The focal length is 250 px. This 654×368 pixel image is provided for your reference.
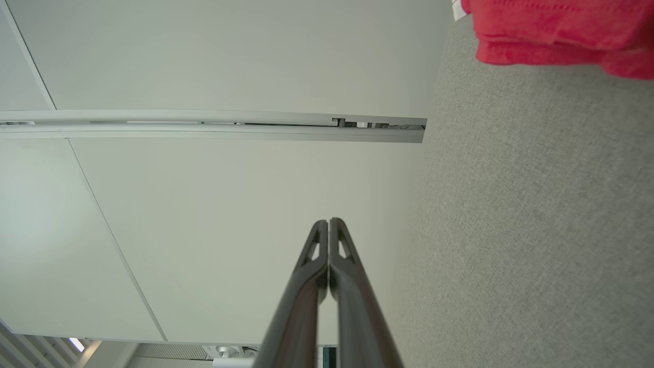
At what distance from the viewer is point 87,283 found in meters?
0.84

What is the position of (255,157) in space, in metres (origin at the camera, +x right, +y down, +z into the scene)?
(-0.197, -0.128, 0.691)

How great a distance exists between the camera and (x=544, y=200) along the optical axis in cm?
15.7

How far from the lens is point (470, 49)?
0.25 meters

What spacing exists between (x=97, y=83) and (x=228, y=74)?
314 mm

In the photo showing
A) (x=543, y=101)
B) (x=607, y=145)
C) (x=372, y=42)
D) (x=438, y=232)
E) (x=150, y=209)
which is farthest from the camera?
(x=150, y=209)

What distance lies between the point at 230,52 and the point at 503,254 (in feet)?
2.08

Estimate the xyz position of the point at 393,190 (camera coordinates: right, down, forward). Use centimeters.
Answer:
(19.7, -3.8, 74.8)

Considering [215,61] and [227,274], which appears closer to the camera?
[215,61]

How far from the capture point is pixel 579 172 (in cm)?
13.4

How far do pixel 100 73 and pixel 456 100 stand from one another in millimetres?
755

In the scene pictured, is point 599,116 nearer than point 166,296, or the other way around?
point 599,116

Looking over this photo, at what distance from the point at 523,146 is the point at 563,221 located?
6.0cm

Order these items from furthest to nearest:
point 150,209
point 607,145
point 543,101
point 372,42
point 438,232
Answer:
point 150,209 > point 372,42 > point 438,232 > point 543,101 > point 607,145

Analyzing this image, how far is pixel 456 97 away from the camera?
0.914ft

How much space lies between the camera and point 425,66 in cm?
58.9

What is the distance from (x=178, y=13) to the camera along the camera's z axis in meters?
0.52

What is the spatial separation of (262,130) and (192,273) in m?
0.57

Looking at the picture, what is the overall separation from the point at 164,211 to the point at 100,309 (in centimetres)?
52.7

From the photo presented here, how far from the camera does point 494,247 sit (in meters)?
0.20

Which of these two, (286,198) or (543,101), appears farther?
(286,198)

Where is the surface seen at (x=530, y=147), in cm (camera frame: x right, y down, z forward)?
(13.9, -3.8, 17.0)

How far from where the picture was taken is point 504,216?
0.19 m
